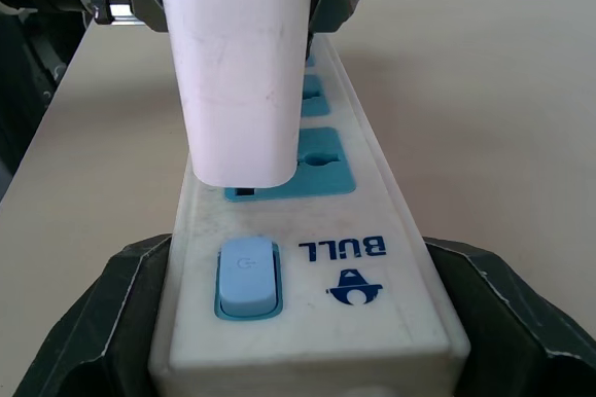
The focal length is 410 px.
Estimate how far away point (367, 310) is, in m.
0.072
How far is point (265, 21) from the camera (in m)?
0.068
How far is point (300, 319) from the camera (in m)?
0.072
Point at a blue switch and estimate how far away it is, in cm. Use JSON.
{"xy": [247, 288], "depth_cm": 7.6}
